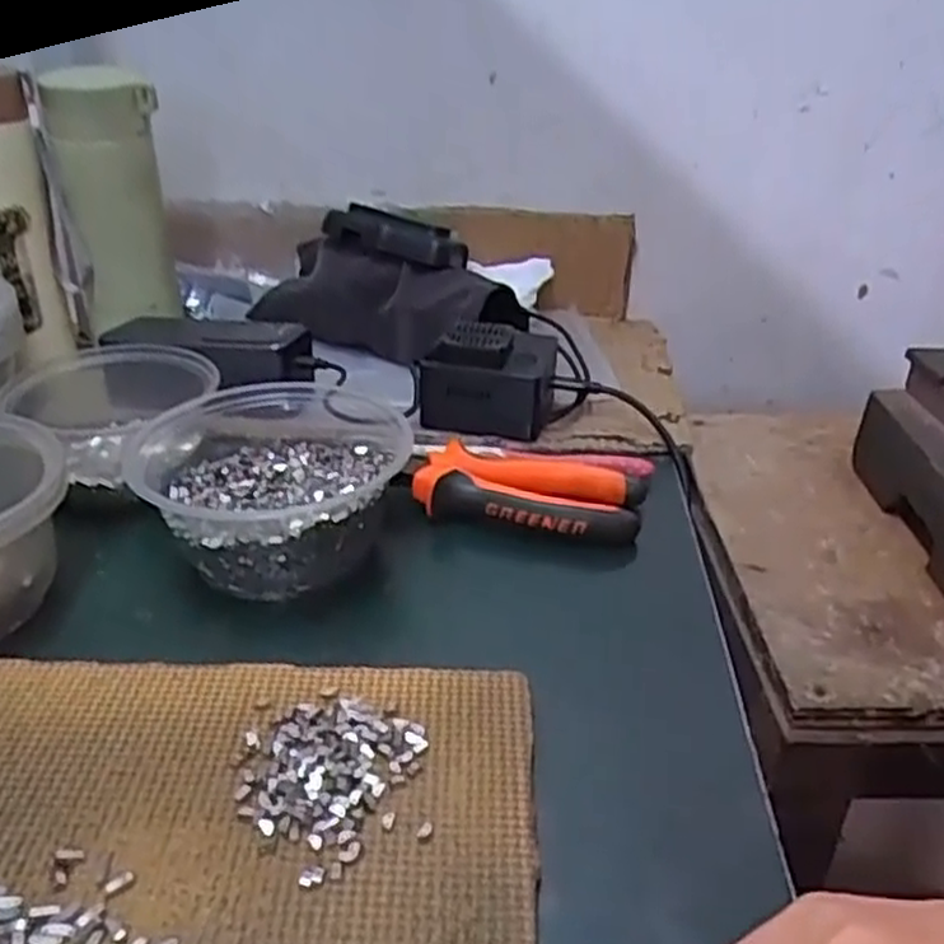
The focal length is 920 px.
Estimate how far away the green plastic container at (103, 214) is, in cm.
62.1
